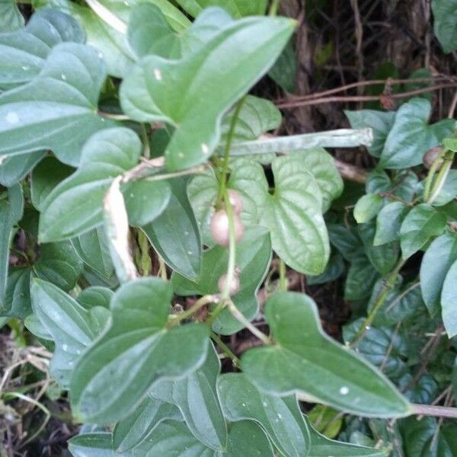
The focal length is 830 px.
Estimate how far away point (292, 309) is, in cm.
27.3
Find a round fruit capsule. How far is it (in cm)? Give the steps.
Position in the image: (224, 228)
Edge pixels: (211, 218), (241, 238)
Apparent size = sqrt((241 - 211)**2 + (238 - 218)**2) = 36 px
Actual size ~ 1.3 cm
Distance = focal length * actual size / apparent size = 830 * 1.3 / 36 = 30.0 cm
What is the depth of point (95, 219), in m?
0.291
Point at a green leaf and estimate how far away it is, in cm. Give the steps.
Position in the image: (202, 86)
Edge pixels: (139, 121), (288, 19)
Apparent size = sqrt((288 - 139)**2 + (121 - 19)**2) = 181 px
Actual size ~ 5.8 cm
Distance = focal length * actual size / apparent size = 830 * 5.8 / 181 = 26.6 cm
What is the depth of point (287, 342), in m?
0.276
